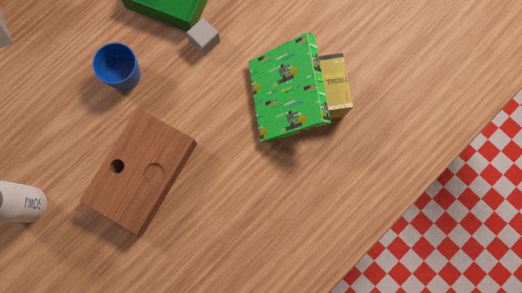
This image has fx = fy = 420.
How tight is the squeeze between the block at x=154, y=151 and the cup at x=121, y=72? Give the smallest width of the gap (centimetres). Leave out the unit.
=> 3
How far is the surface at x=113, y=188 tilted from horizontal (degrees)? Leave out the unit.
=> 0
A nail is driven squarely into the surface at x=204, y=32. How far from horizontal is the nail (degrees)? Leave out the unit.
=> 90
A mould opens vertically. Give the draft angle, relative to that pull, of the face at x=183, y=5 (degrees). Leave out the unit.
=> 90
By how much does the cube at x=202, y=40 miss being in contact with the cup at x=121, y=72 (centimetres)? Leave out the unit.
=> 7
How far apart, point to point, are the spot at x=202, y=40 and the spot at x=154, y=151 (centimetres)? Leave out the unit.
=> 14
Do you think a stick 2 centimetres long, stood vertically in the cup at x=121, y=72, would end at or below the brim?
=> yes
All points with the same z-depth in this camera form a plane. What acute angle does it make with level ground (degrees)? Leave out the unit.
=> 11
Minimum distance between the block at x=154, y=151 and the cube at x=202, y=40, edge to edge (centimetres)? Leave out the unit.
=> 10
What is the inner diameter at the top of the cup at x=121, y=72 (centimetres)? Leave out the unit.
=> 5
